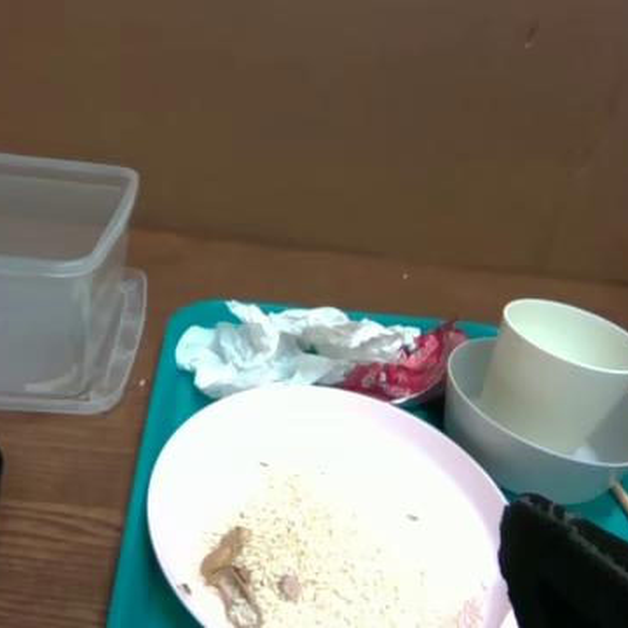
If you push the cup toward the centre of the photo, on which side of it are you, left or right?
right
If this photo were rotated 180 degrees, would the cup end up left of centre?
yes
